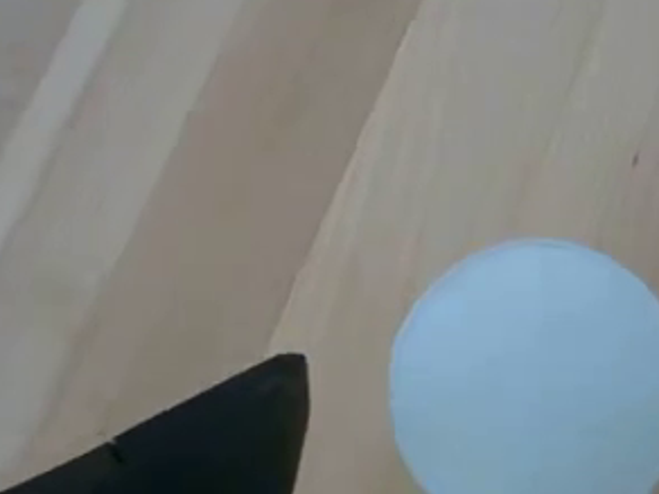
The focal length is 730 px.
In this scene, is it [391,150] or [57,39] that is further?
[57,39]

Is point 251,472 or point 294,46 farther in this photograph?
point 294,46

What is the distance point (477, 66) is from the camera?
0.19 m

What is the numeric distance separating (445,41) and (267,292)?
81 millimetres

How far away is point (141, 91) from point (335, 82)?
55mm

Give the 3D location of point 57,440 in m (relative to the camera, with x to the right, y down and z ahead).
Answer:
(-0.067, 0.049, 0.199)

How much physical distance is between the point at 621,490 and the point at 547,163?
0.327 ft

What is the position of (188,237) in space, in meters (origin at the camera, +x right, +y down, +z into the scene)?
(-0.035, -0.002, 0.202)

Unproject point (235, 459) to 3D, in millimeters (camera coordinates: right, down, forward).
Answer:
(-10, 24, 86)

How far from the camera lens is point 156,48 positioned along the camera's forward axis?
219 mm

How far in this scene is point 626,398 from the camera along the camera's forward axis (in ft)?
0.33

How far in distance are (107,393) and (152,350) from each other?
1.6 cm

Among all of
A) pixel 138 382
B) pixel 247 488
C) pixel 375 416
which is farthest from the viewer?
pixel 138 382

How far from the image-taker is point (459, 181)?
0.18 m

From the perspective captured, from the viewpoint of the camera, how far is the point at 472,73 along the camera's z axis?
0.623ft

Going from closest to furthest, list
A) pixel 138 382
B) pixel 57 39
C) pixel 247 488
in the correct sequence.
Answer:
pixel 247 488, pixel 138 382, pixel 57 39

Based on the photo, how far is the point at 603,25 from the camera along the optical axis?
7.19 inches

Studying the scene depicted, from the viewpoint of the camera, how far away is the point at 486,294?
0.355 feet

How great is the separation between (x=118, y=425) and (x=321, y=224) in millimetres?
72

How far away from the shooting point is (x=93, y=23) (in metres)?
0.23

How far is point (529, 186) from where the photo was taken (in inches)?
7.03

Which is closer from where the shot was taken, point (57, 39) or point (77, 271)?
point (77, 271)

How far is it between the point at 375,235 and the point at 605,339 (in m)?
0.09
